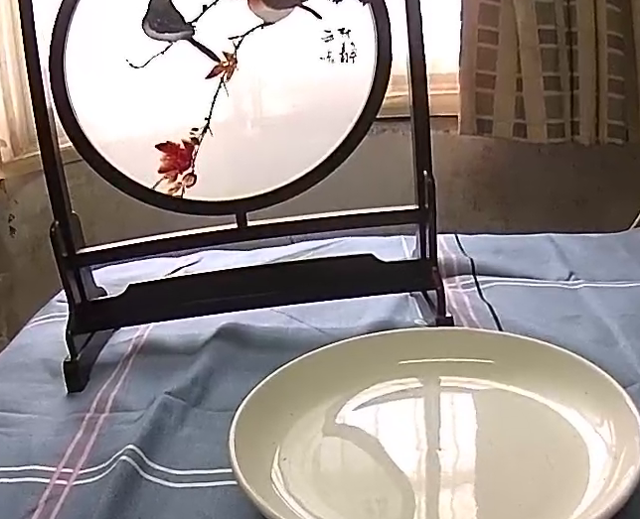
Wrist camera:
Give me the depth of the point at (239,231). Round it.
It's roughly 56 cm from the lens.
The point at (216,302) closer than the point at (1,147)?
yes
I'd like to know the distance between the point at (258,324) and the point at (1,147). Round it.
Estimated: 100 cm.
